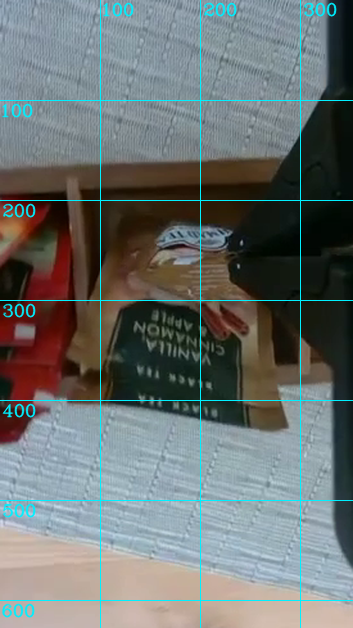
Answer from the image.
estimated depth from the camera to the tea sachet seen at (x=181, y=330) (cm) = 13
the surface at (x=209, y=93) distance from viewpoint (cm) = 17
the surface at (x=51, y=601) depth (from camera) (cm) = 22
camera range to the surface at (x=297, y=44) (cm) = 17
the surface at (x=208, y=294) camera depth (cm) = 13
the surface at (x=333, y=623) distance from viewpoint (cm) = 23
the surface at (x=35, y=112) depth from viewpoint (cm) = 17
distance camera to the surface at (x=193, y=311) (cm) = 13
